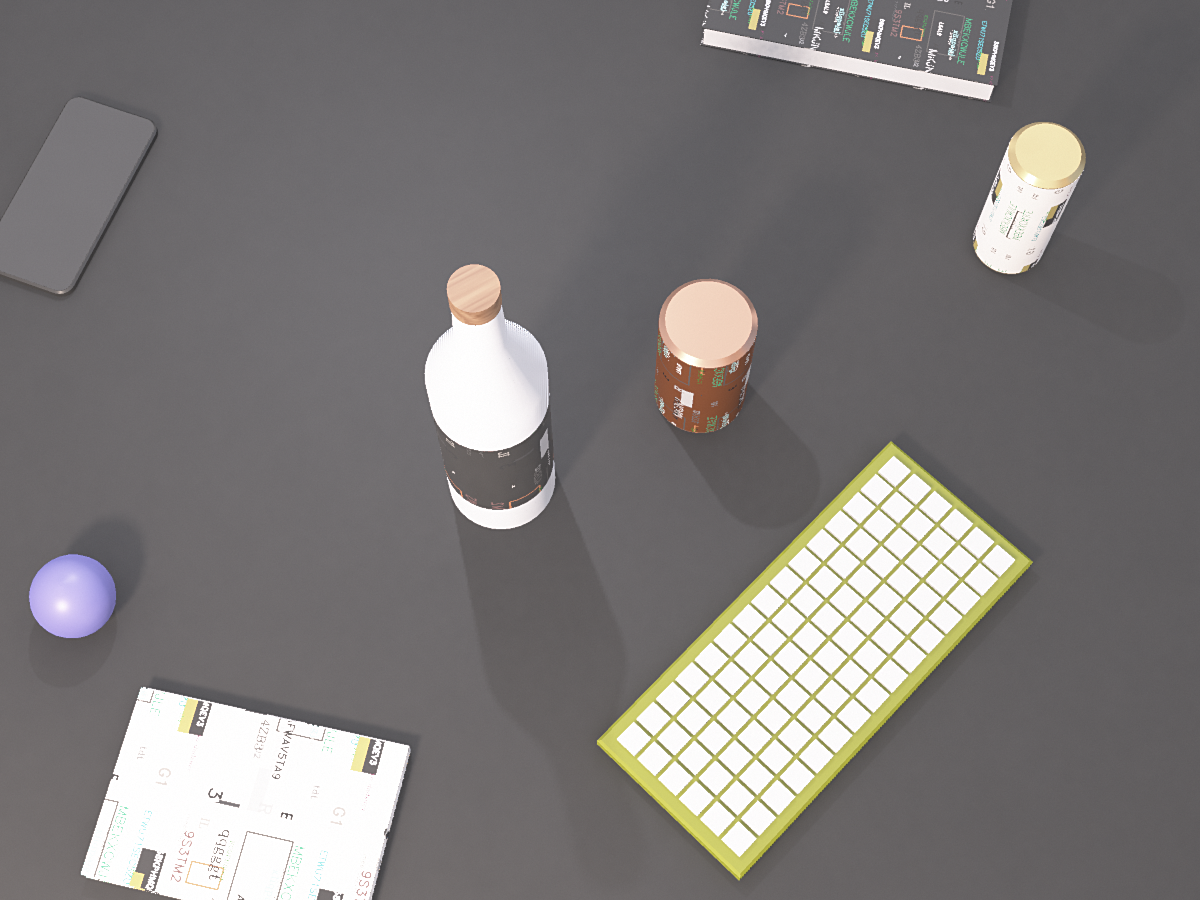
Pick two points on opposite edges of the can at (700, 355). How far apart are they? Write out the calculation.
Actual span: about 6.4 cm
Edges: (657, 349), (751, 362)
Span in pixels = sqrt((751 - 657)^2 + (362 - 349)^2) = 95 px
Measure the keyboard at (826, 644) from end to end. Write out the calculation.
Actual span: about 30.1 cm
Edges: (667, 811), (963, 503)
Span in pixels = sqrt((963 - 667)^2 + (811 - 503)^2) = 427 px
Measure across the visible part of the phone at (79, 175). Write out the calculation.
Actual span: about 16.0 cm
Edges: (22, 283), (116, 108)
Span in pixels = sqrt((116 - 22)^2 + (283 - 108)^2) = 199 px
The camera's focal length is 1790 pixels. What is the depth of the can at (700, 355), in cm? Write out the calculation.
Distance from the camera = focal length * actual span / span in pixels = 1790 * 6.4 / 95 = 120.6 cm
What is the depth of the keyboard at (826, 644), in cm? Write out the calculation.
Distance from the camera = focal length * actual span / span in pixels = 1790 * 30.1 / 427 = 126.2 cm
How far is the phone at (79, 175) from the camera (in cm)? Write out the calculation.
Distance from the camera = focal length * actual span / span in pixels = 1790 * 16.0 / 199 = 143.9 cm
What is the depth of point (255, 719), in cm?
120.0
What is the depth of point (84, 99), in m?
1.39
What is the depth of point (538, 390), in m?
1.09
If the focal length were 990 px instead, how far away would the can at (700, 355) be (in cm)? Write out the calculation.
Distance from the camera = focal length * actual span / span in pixels = 990 * 6.4 / 95 = 66.7 cm
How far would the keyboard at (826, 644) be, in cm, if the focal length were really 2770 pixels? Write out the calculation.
Distance from the camera = focal length * actual span / span in pixels = 2770 * 30.1 / 427 = 195.3 cm
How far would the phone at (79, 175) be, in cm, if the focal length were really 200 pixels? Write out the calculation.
Distance from the camera = focal length * actual span / span in pixels = 200 * 16.0 / 199 = 16.1 cm
